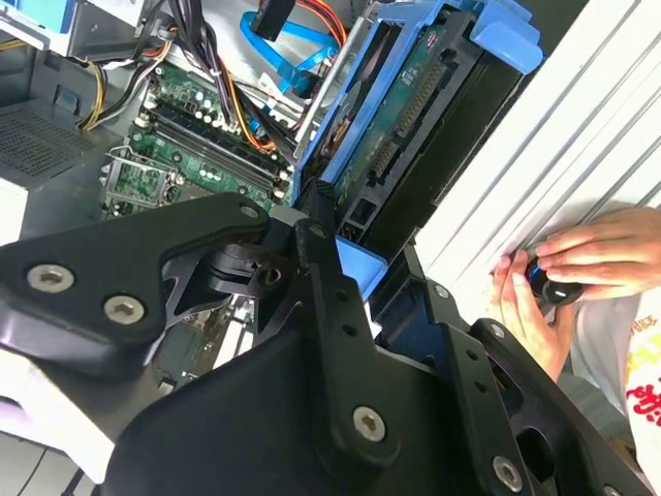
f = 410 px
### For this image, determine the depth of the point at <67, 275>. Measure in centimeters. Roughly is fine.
7

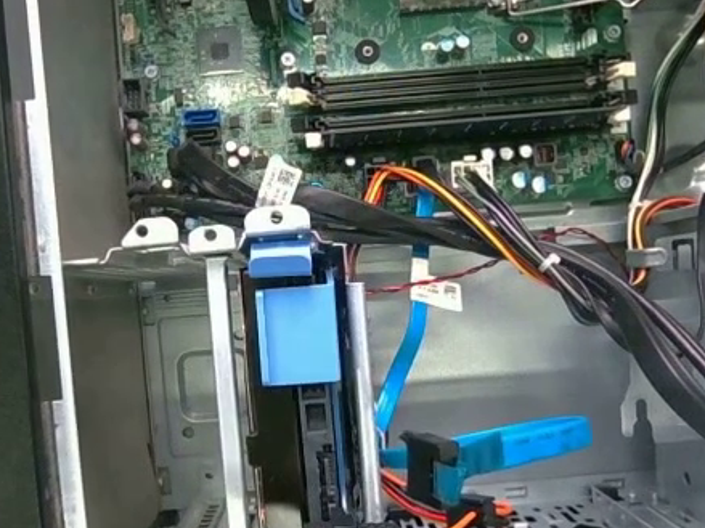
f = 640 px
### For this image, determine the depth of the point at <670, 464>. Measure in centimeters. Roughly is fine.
31

